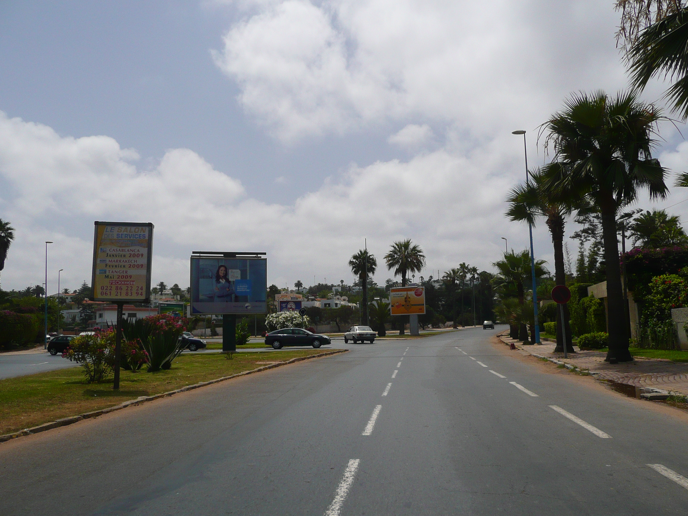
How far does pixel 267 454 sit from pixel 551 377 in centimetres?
1113

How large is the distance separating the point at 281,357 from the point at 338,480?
874 inches

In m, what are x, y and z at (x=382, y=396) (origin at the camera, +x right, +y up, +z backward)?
(0.85, -3.07, -11.86)

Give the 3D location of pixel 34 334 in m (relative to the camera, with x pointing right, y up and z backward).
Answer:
(-33.92, -8.36, -59.51)

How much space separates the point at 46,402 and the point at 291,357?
15022 mm

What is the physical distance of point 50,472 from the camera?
624 cm

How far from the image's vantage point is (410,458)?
20.6 ft

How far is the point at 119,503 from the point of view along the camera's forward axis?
16.4ft

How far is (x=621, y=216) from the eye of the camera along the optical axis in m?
53.3

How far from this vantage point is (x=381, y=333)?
223 ft

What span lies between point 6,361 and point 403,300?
45.0 m

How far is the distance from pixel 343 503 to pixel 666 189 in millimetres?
17030

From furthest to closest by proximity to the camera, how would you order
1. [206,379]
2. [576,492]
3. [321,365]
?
[321,365], [206,379], [576,492]

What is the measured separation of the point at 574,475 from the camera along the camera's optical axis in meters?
5.45

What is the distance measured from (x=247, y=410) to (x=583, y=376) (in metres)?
10.2

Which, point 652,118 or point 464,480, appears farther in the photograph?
point 652,118

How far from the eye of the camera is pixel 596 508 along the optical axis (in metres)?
4.51

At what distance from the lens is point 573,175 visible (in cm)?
1811

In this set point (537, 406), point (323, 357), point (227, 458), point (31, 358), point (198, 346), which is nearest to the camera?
point (227, 458)

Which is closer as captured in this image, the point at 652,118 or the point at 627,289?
the point at 652,118

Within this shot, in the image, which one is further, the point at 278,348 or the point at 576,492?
the point at 278,348

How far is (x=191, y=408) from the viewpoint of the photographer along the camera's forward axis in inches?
435

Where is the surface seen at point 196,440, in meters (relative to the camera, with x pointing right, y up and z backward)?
(-2.11, -2.62, -7.71)
